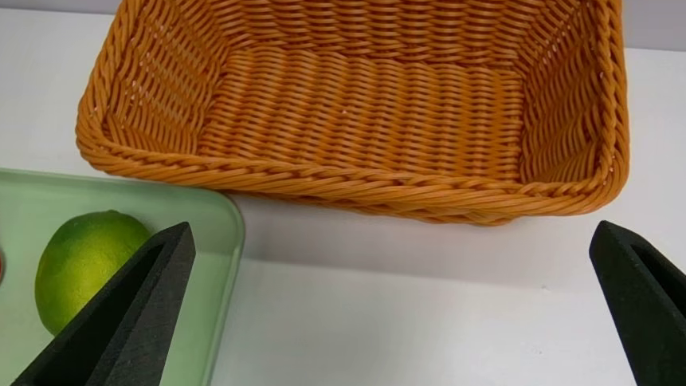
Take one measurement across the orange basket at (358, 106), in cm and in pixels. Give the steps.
Actual size ≈ 29.6 cm
Edge pixels: (81, 98), (626, 98)
Size in pixels = 626 - 81 = 545 px
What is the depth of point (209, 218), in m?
0.353
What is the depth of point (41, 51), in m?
0.428
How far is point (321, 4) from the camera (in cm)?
36.6
